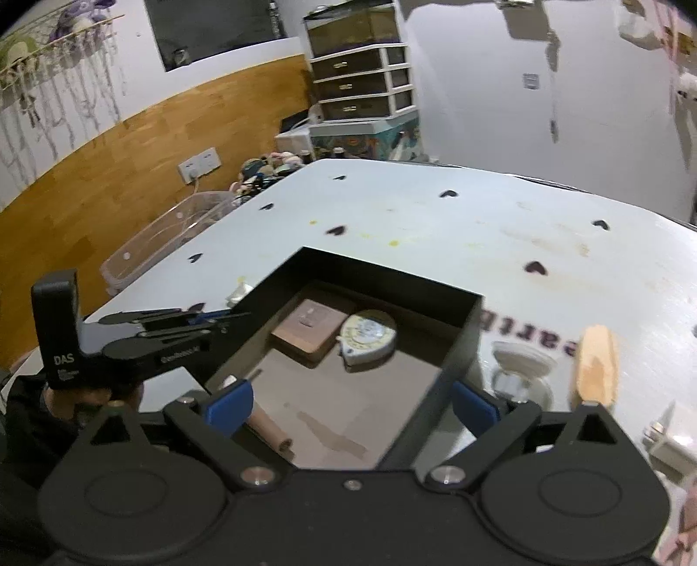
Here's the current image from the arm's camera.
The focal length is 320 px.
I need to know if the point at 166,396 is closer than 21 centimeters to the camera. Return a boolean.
false
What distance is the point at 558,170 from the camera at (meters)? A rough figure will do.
approx. 0.93 meters
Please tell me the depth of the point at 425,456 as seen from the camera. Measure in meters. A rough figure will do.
approx. 0.22 meters
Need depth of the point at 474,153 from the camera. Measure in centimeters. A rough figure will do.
approx. 111 centimeters
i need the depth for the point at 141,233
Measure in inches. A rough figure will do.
approx. 31 inches
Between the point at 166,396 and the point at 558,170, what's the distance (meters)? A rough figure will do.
approx. 1.27 meters
